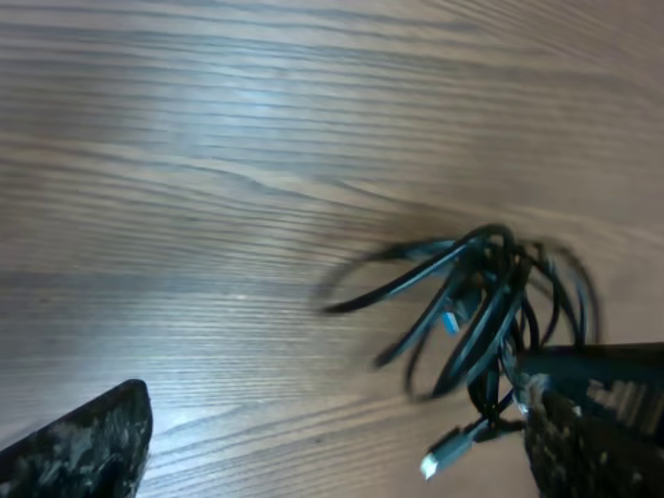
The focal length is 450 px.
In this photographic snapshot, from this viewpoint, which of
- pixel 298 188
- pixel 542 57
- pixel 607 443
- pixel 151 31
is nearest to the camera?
pixel 607 443

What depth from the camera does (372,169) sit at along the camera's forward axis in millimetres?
306

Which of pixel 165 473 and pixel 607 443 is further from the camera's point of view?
pixel 165 473

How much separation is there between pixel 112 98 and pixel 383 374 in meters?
0.264

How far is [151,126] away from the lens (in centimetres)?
25.1

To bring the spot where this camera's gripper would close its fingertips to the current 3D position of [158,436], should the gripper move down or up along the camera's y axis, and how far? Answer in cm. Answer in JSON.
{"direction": "down", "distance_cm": 9.0}

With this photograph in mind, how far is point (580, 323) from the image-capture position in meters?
0.429

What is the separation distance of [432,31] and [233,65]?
0.446 feet

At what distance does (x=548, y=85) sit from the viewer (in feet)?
1.130

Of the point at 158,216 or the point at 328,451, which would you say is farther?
the point at 328,451

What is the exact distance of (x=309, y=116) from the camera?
282 mm

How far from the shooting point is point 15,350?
254 millimetres

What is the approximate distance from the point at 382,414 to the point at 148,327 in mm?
197

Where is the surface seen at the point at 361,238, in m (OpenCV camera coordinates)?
(0.021, -0.007, 0.317)

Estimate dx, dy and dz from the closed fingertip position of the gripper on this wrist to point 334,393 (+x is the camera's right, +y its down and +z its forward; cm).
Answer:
(0.0, 7.6, 24.7)

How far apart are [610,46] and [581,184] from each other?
11.3 cm

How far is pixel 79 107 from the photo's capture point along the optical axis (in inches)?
9.30

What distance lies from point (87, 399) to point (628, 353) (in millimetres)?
291

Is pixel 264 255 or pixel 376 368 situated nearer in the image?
pixel 264 255

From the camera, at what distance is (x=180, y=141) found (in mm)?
258

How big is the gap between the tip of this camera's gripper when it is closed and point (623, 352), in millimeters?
150

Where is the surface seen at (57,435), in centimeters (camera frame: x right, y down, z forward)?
(-4.2, 2.8, 6.9)

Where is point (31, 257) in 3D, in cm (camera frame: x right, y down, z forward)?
(-16.2, 0.5, 24.5)

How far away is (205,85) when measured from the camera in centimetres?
25.5

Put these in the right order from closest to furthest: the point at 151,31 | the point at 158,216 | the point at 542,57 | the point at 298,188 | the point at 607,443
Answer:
the point at 607,443, the point at 151,31, the point at 158,216, the point at 298,188, the point at 542,57

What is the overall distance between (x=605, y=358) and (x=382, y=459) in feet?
0.816

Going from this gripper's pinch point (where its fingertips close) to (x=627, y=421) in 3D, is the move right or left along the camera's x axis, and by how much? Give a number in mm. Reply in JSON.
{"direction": "right", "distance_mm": 116}
